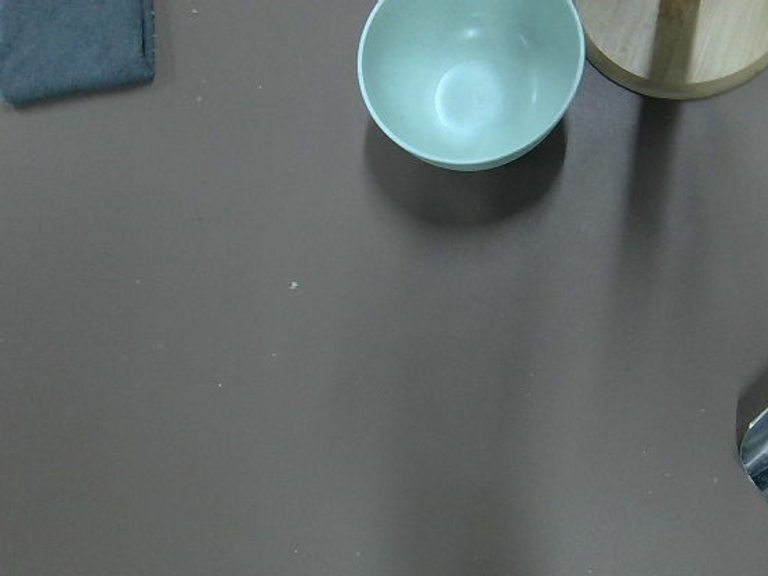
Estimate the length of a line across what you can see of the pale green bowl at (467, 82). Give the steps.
Physical size ≈ 12.7 cm
Opposite edges: (361, 84), (576, 84)
Size in the image = 576 - 361 = 215 px
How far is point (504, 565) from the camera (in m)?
0.395
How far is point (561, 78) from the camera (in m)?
0.386
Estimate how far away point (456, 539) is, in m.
0.401
